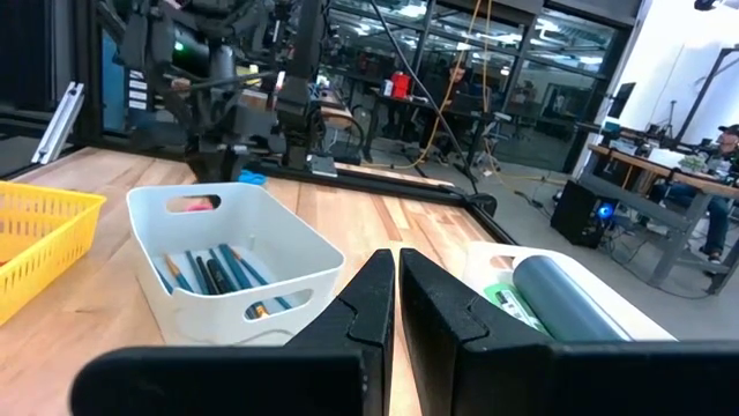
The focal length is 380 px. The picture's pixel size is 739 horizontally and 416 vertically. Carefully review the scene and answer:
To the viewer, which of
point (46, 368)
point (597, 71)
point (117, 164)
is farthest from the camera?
point (597, 71)

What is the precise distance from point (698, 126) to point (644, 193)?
1.250 m

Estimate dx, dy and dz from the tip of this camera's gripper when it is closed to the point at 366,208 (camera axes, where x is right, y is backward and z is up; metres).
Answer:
(-0.016, -0.568, 0.020)

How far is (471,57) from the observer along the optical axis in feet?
11.805

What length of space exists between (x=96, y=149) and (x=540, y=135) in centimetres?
415.6

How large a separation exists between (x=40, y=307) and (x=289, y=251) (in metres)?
0.212

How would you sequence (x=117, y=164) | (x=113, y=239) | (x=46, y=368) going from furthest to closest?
(x=117, y=164)
(x=113, y=239)
(x=46, y=368)

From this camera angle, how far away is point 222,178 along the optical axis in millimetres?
482

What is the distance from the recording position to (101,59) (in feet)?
2.083

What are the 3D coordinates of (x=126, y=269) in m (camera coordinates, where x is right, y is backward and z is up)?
(-0.244, -0.372, -0.061)

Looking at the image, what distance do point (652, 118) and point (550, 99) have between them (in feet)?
3.087

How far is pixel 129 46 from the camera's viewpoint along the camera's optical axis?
384 mm

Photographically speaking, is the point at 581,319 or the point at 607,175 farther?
the point at 607,175

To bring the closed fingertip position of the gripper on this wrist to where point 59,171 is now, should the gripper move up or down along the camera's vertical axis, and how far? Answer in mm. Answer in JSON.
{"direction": "up", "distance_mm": 74}

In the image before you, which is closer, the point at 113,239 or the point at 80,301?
the point at 80,301

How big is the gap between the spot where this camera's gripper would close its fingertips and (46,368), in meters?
0.292

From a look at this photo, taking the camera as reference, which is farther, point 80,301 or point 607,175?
point 607,175

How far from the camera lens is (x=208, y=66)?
43.3cm

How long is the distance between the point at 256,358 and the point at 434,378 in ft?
0.162

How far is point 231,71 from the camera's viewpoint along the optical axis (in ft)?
1.474

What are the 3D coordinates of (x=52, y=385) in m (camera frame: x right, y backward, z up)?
(-0.211, -0.247, -0.117)

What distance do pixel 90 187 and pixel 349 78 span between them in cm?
316.9

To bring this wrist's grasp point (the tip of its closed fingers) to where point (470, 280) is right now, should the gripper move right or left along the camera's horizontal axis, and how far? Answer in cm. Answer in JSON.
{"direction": "right", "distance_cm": 9.8}

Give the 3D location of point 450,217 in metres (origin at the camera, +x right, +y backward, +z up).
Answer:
(0.158, -0.731, -0.017)

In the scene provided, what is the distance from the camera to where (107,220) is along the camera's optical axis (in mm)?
449

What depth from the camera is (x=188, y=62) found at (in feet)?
1.342

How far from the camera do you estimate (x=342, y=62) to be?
11.190 feet
